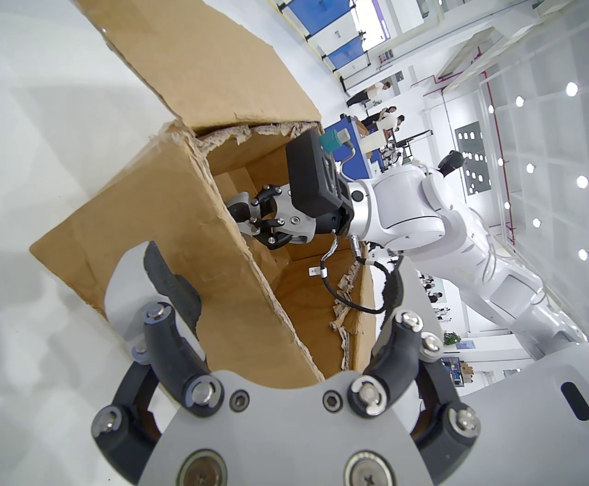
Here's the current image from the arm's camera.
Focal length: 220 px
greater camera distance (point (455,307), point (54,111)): Point (455,307)
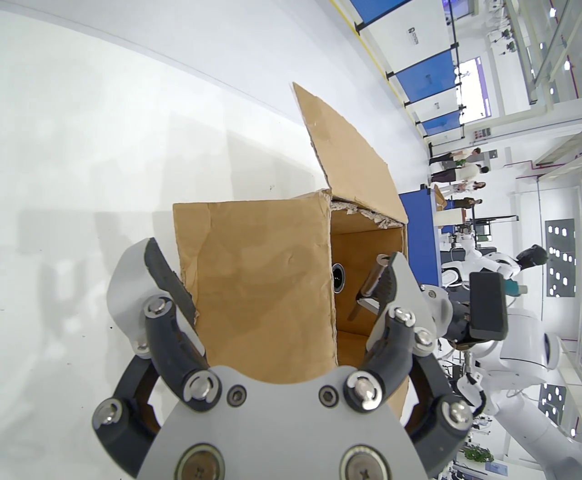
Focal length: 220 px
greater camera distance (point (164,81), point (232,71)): Point (232,71)
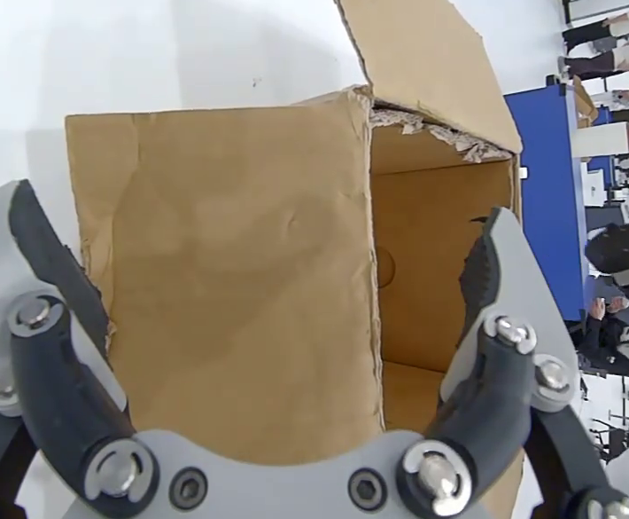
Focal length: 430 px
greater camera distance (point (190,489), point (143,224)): Point (143,224)
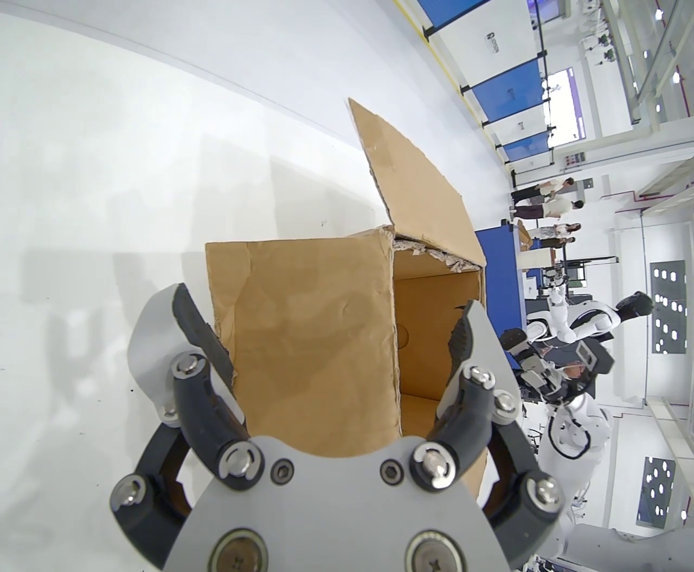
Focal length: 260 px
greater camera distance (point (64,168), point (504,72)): Point (504,72)
